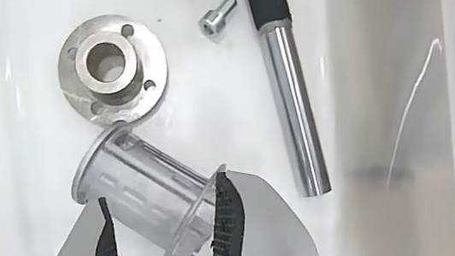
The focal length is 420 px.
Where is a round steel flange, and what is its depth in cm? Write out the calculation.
Pixel: (113, 66)
Edge pixels: (59, 78), (166, 61)
Size in pixels = sqrt((166 - 59)**2 + (78 - 61)**2) = 108 px
Actual size ~ 5.7 cm
Depth = focal length * actual size / size in pixels = 420 * 5.7 / 108 = 22.2 cm
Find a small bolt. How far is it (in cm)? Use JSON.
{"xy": [211, 22], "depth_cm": 22.6}
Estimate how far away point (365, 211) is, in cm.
22.9
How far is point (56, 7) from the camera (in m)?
0.23
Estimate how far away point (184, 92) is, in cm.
23.1
